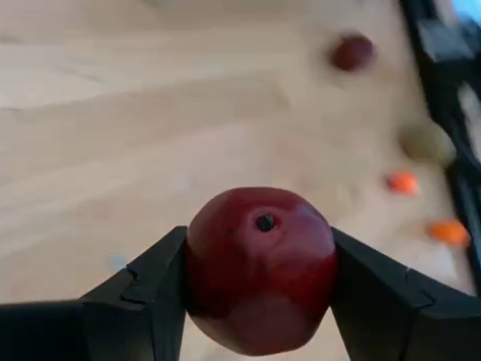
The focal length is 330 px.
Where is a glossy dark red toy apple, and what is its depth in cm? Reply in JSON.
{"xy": [260, 257], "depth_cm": 8.1}
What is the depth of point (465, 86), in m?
0.485
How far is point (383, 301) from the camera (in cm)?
6.8
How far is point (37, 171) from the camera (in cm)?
22.6
